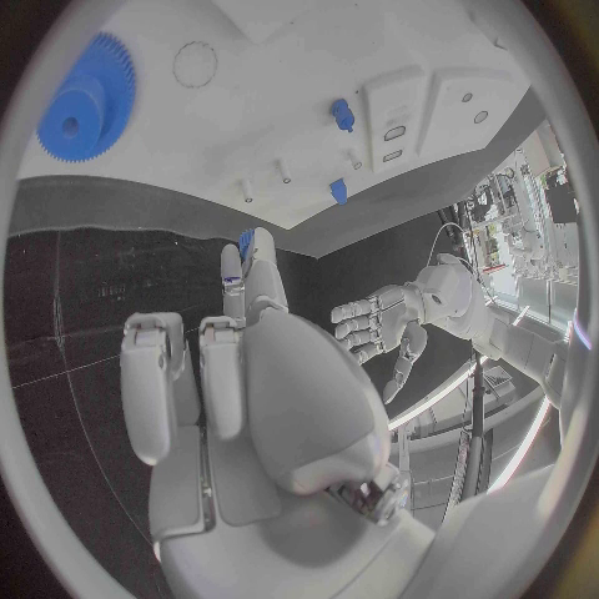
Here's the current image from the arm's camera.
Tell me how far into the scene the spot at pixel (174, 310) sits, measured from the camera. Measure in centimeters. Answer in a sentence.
The camera sees the spot at pixel (174, 310) at a depth of 50.4 centimeters.
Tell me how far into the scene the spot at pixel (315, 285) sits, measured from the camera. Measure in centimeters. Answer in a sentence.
The camera sees the spot at pixel (315, 285) at a depth of 96.6 centimeters.
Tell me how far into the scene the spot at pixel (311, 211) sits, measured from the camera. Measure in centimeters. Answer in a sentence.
The camera sees the spot at pixel (311, 211) at a depth of 27.3 centimeters.
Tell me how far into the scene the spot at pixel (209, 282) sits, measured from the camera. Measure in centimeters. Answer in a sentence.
The camera sees the spot at pixel (209, 282) at a depth of 62.5 centimeters.
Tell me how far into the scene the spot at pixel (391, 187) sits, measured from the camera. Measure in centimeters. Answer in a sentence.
The camera sees the spot at pixel (391, 187) at a depth of 26.1 centimeters.
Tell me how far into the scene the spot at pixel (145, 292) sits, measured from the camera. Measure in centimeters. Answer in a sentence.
The camera sees the spot at pixel (145, 292) at a depth of 42.7 centimeters.
